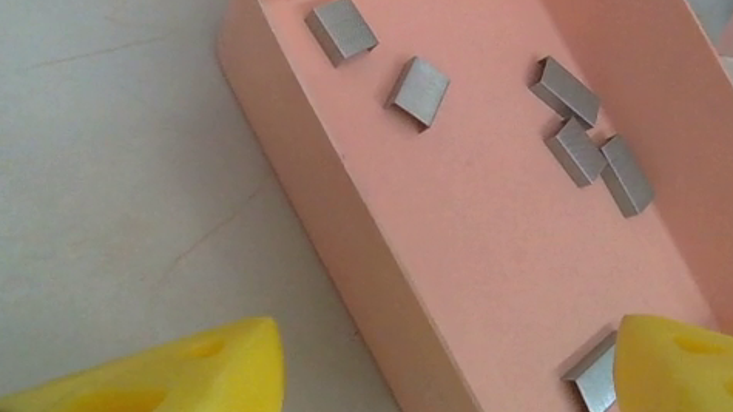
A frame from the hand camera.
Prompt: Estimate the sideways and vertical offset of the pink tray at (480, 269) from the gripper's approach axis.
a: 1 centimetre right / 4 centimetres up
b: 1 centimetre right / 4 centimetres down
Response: b: 1 centimetre right / 4 centimetres down

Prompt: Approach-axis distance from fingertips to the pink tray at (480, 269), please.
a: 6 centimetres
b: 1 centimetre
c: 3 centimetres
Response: a: 6 centimetres

